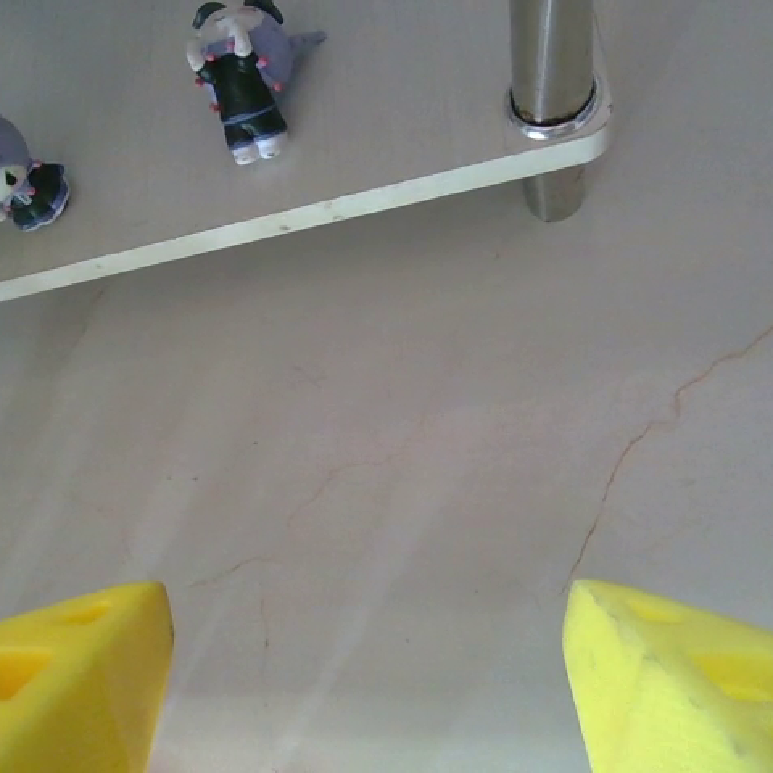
### Swiping the dark figurine @ column 242, row 55 toward the gripper: right or left, from the camera's view?
right

### Leave the rightmost of the two items and take the other. Which one gets taken, the dark figurine @ column 242, row 55 or the metal leg @ column 549, row 31?
the dark figurine

### If this photo were placed immediately to the left of another photo, would the metal leg @ column 549, row 31 be closer to the join than to this photo's outer edge?
yes

